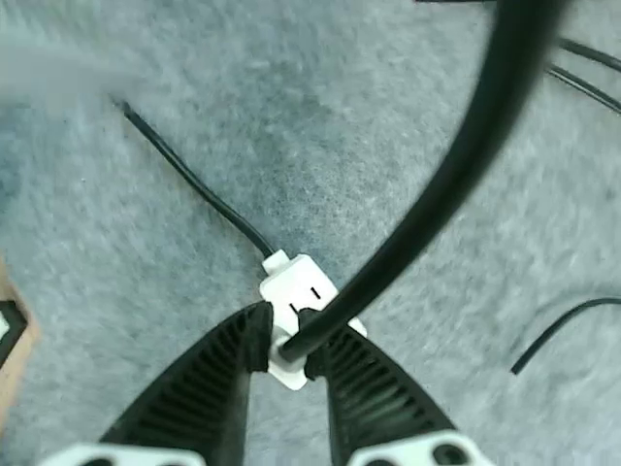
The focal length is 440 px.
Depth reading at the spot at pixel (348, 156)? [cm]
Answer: roughly 21.9 cm
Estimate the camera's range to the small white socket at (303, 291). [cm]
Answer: roughly 19.4 cm
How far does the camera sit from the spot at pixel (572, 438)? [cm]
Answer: roughly 22.3 cm
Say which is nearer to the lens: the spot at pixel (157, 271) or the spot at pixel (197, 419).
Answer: the spot at pixel (197, 419)
